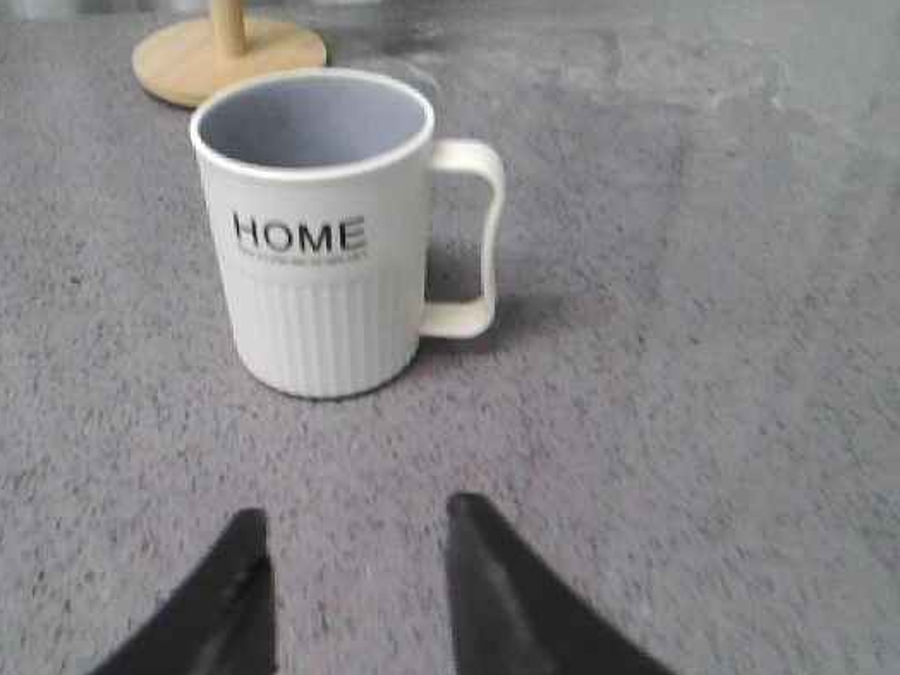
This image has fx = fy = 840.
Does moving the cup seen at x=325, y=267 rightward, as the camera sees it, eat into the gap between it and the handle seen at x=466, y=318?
Yes.

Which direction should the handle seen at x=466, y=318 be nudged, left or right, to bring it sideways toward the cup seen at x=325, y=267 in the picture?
Left.

